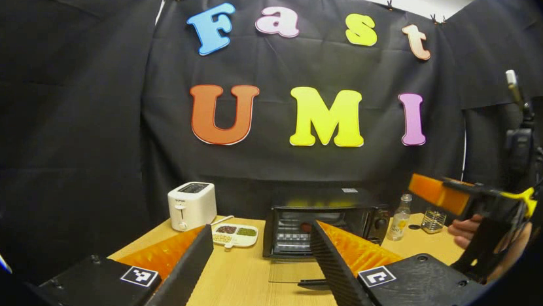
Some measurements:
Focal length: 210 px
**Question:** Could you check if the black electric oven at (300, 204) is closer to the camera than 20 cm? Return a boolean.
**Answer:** False

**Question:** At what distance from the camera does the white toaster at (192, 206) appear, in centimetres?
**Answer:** 58.4 cm

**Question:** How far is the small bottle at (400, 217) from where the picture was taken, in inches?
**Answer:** 21.1 in

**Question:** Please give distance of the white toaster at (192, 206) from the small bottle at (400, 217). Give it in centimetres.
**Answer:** 64.5 cm

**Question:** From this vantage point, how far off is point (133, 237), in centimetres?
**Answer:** 71.9 cm

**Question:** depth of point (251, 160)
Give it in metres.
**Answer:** 0.844 m

